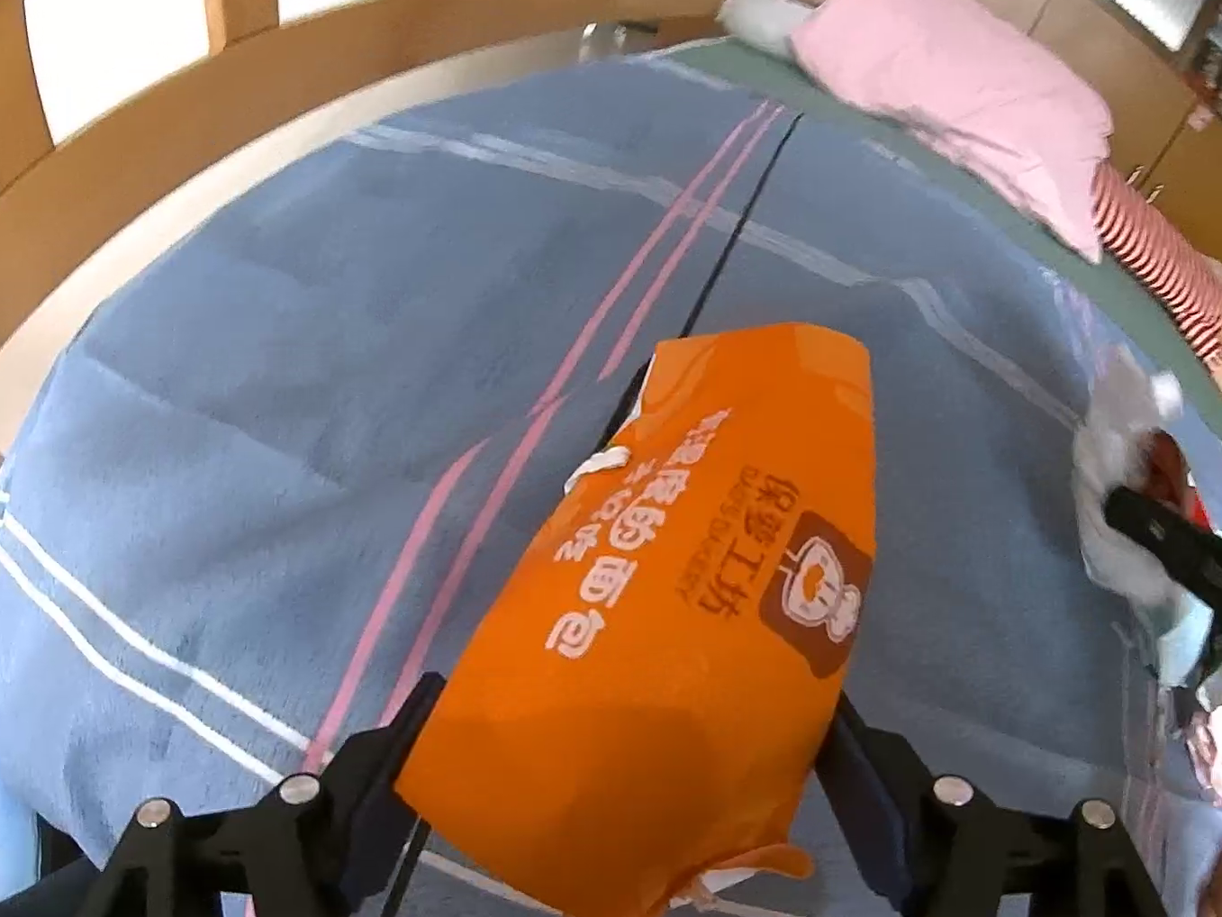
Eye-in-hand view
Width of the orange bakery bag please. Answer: 64 millimetres
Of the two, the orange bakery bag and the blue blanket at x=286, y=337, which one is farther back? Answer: the blue blanket
